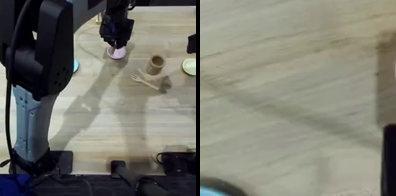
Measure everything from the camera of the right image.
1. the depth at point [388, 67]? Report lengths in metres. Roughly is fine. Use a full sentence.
The camera is separated from point [388, 67] by 0.24 metres.
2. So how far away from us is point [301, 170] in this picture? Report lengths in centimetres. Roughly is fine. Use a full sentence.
The distance between the lens and point [301, 170] is 28 centimetres.
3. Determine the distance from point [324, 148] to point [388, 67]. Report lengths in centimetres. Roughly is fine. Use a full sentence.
The vector from point [324, 148] to point [388, 67] has a length of 7 centimetres.
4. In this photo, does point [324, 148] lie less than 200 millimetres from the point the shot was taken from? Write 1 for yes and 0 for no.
0
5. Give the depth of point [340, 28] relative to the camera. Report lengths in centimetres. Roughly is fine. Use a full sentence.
From where the picture was taken, point [340, 28] is about 23 centimetres away.
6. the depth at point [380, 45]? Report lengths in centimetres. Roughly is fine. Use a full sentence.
In this image, the depth of point [380, 45] is roughly 23 centimetres.
